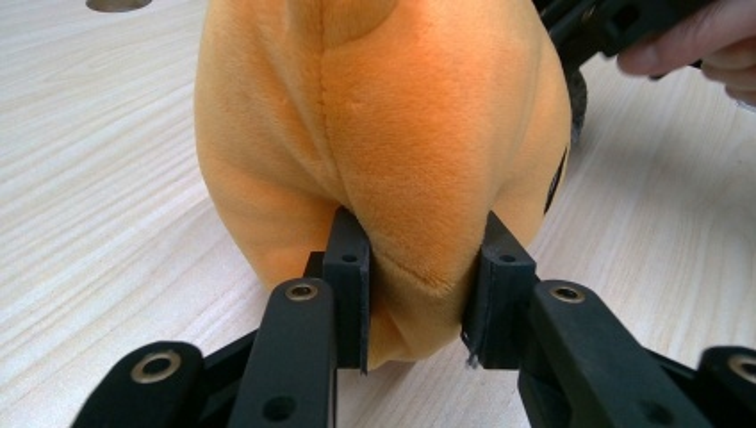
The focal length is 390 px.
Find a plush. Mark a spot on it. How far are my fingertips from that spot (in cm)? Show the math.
Where the fingertips would meet: pixel (411, 239), depth: about 11.4 cm
Plush: pixel (382, 106), depth: about 6.7 cm
Ahead = object depth - fingertip depth = 6.7 - 11.4 = -4.7 cm
Right of the fingertips: about -0.9 cm
Down from the fingertips: about -2.6 cm
Distance = sqrt(ahead^2 + right^2 + down^2) = sqrt((-4.7)^2 + (-0.9)^2 + (-2.6)^2) = 5.4 cm
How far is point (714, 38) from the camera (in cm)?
14.4
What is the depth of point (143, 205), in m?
0.181
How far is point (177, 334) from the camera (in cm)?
14.2
